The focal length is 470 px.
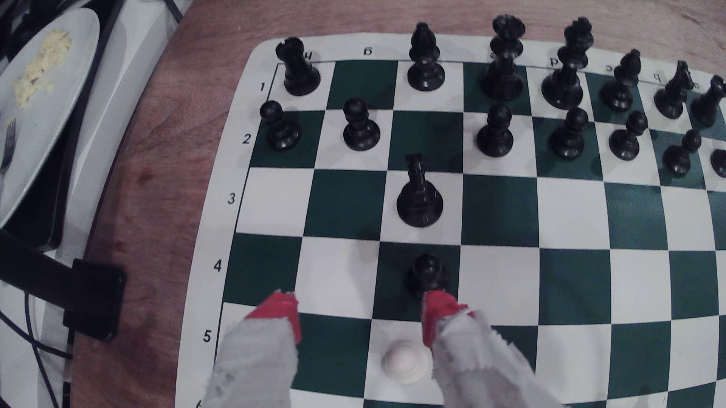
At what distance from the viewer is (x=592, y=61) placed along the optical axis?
0.250 metres

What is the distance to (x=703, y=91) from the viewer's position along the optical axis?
232 millimetres

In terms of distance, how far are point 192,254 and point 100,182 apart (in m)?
0.147

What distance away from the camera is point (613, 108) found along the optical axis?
0.234m

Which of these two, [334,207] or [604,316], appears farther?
[334,207]

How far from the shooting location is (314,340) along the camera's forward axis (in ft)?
0.674

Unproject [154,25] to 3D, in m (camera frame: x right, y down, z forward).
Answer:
(-0.204, -0.170, 0.339)

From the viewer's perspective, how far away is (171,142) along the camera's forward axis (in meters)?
0.265

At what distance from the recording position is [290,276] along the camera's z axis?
0.720ft

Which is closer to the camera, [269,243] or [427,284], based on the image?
[427,284]

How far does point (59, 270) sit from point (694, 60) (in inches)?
16.99

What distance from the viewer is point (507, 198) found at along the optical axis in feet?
0.727

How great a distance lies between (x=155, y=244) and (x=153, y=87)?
126mm

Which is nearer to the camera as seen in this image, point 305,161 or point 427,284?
point 427,284

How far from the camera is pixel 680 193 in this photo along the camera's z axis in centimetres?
21.0

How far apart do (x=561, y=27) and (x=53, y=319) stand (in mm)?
405

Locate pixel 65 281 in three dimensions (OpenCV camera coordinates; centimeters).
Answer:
(-17.1, 3.7, 19.3)

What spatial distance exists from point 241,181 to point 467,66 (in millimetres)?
144

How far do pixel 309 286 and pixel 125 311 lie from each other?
11.4cm

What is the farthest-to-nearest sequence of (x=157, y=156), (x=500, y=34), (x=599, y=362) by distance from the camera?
(x=157, y=156), (x=500, y=34), (x=599, y=362)

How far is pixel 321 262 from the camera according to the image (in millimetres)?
221

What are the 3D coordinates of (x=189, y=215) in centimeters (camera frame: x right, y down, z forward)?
(-10.7, 0.1, 24.1)

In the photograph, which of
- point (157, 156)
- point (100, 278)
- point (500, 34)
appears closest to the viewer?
point (500, 34)
